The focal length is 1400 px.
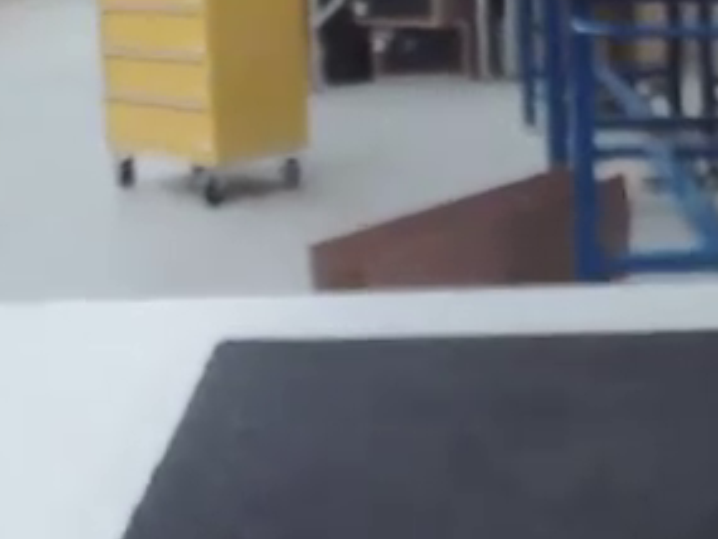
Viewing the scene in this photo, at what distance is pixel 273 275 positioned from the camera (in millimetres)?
3646

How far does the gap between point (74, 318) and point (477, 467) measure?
0.437 meters

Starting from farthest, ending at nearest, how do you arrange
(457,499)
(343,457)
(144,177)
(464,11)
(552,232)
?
(464,11) > (144,177) > (552,232) > (343,457) > (457,499)

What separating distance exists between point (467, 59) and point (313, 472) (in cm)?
581.6

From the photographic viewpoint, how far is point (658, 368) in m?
0.892

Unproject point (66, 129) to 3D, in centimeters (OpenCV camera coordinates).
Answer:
(-123.9, -59.7, 580.6)

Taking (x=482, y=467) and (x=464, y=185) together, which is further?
(x=464, y=185)

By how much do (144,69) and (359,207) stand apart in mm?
883

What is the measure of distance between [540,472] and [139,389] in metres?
0.301

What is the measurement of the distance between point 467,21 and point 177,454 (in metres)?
5.787

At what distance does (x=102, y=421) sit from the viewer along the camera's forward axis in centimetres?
86.6

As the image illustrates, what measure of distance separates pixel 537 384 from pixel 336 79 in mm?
5764

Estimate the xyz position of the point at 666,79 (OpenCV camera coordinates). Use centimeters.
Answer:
(113.8, -70.3, 499.5)

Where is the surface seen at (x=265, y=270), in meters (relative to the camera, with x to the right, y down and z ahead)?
(-0.246, 0.003, 3.684)

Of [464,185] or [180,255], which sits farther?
[464,185]

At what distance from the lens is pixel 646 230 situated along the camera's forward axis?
3.495 m

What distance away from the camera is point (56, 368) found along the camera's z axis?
96.9cm

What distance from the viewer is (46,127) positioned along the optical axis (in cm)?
583.4

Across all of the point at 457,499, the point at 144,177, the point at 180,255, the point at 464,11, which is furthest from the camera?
the point at 464,11

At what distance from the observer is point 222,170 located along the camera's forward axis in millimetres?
4854

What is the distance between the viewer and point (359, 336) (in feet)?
3.276

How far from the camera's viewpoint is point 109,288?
3590 millimetres

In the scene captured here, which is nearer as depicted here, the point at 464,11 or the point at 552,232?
the point at 552,232
